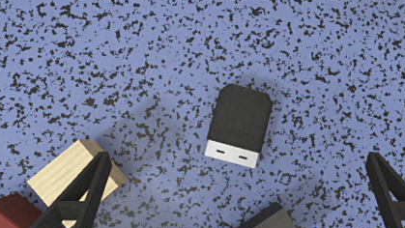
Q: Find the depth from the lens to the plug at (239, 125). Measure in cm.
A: 24.6 centimeters
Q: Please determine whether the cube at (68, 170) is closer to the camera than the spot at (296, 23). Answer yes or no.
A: Yes
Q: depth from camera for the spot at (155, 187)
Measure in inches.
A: 10.0 inches
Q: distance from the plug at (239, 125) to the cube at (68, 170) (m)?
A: 0.102 meters
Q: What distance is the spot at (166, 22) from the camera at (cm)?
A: 26.1 centimeters
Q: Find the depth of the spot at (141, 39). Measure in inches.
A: 10.2 inches
